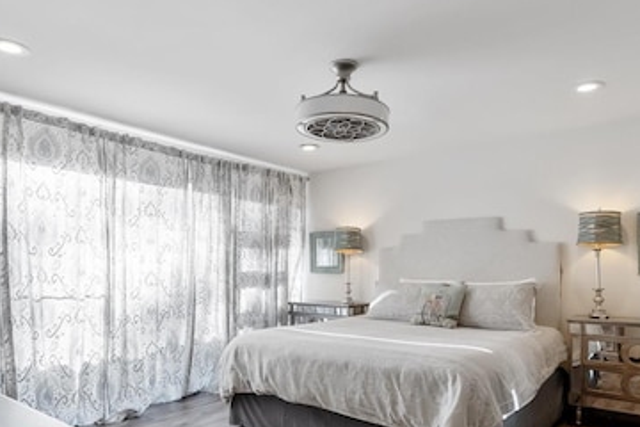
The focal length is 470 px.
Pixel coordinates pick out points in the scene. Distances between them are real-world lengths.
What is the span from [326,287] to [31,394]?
3.13m

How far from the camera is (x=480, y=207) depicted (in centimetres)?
441

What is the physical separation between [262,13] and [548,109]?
230 cm

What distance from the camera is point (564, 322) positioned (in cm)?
381

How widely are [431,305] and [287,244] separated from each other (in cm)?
206

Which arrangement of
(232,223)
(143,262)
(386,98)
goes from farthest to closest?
(232,223) > (143,262) > (386,98)

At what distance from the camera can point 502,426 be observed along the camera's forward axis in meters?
2.47

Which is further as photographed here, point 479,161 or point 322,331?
point 479,161

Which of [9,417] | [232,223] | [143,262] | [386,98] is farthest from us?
[232,223]

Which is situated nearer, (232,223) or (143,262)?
(143,262)

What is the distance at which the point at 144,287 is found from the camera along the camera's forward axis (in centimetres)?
399

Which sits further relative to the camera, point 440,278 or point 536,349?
point 440,278

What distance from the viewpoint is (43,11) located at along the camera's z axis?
2290 millimetres

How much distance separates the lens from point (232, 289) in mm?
4639

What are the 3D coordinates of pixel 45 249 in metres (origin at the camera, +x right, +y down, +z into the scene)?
(-1.95, 0.28, 3.44)

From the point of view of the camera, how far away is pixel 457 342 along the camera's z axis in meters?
2.98

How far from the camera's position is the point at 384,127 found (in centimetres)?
276

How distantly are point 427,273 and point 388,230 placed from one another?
739mm

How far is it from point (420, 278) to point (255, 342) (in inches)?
77.3

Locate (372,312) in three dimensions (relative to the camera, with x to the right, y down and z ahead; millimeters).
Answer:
(493, 932, 4308)

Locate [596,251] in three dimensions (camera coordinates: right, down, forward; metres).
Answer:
(2.24, 0.32, 3.74)

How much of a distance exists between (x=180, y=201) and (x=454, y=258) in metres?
2.57

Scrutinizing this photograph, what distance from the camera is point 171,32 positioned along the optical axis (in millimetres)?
2455
